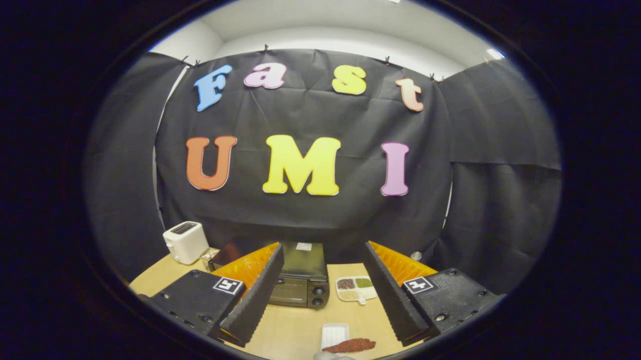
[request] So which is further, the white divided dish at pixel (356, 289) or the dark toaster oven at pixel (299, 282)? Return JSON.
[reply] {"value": "white divided dish"}
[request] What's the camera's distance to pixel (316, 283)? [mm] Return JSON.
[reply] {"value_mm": 319}
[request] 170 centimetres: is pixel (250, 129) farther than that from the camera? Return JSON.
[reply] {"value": false}
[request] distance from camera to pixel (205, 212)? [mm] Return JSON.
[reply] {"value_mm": 652}
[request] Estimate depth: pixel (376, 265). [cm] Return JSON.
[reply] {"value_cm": 10.6}
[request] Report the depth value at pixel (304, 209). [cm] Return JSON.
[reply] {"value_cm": 73.3}
